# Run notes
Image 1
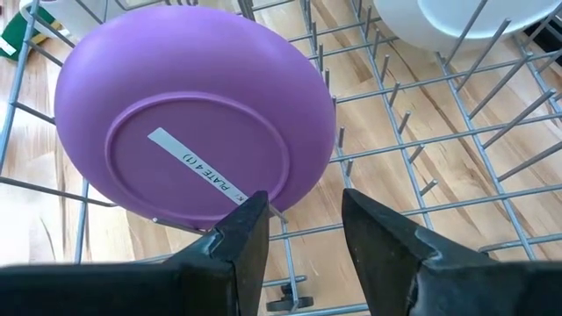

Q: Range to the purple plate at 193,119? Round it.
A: 16 cm.
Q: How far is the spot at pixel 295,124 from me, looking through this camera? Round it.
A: 17 cm.
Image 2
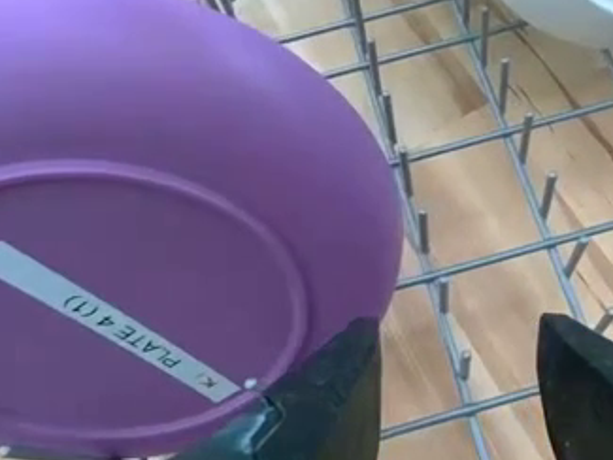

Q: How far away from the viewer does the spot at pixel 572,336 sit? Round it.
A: 9 cm.
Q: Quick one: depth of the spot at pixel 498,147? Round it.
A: 35 cm.
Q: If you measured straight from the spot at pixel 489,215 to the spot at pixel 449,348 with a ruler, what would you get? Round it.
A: 10 cm.
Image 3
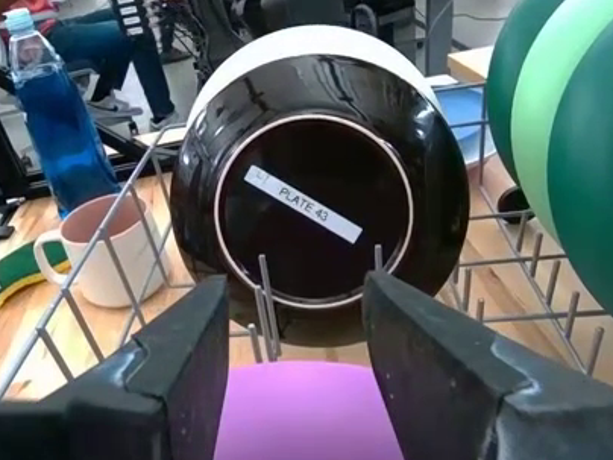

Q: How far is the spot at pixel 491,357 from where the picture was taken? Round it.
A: 7 cm.
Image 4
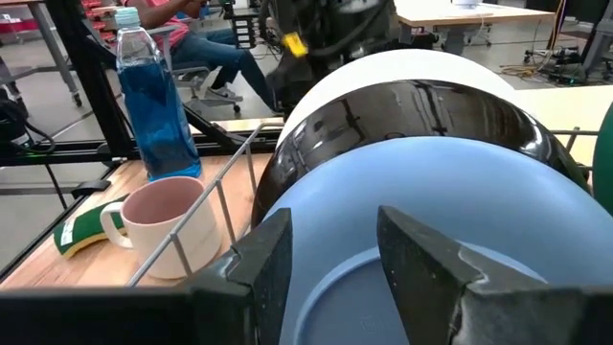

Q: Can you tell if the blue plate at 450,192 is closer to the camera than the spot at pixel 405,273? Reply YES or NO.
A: NO.
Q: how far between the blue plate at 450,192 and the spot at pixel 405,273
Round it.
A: 5 cm.
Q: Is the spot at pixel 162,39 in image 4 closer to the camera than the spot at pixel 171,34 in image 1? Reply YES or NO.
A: NO.
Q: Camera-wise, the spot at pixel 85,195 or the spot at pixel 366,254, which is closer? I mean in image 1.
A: The spot at pixel 366,254.
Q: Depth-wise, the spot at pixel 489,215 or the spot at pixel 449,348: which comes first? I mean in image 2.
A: The spot at pixel 449,348.
